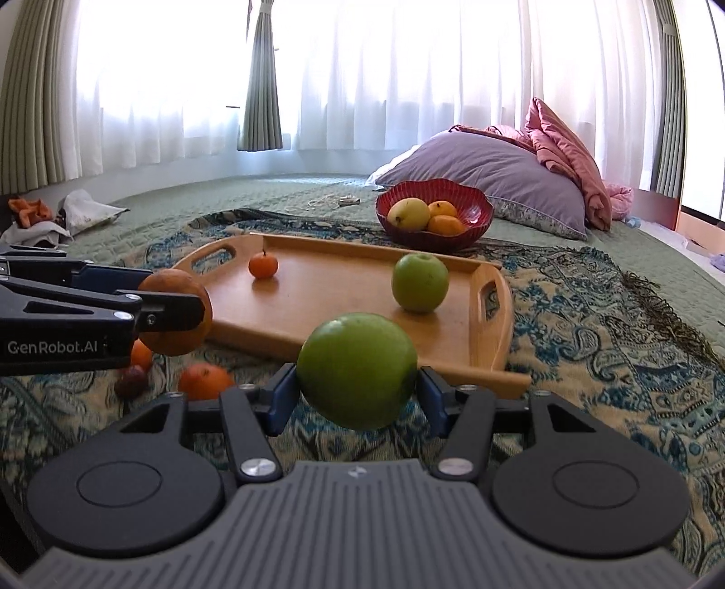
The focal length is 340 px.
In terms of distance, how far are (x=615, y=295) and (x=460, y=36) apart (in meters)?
1.517

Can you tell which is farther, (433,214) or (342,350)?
(433,214)

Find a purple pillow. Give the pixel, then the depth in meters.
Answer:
(490, 172), 0.875 meters

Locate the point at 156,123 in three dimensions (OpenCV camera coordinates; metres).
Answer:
(-0.870, -0.712, 1.131)

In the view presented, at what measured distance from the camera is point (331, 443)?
18.7 centimetres

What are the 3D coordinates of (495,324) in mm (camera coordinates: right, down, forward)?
(116, 30, 270)

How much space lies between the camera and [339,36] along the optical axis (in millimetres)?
1434

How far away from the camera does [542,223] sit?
76.8 centimetres

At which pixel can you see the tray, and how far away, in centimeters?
(462, 335), 29.5 centimeters

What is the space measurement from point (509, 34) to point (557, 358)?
1.659m

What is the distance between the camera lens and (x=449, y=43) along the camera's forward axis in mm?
1288

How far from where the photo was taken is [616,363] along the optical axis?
0.792ft

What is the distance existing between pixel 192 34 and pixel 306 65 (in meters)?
0.663

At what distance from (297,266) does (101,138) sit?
1141mm

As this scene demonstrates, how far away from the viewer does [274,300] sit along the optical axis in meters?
0.349

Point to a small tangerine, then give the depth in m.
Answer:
(263,265), 0.383 m

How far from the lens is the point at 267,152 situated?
1.844 metres

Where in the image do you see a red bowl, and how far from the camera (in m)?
(476, 213), 0.586 m

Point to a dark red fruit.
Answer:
(130, 382)

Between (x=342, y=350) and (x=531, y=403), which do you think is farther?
(x=342, y=350)

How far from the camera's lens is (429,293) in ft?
1.011

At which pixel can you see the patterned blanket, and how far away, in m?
(612, 345), 0.269 m

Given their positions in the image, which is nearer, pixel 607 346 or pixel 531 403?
pixel 531 403
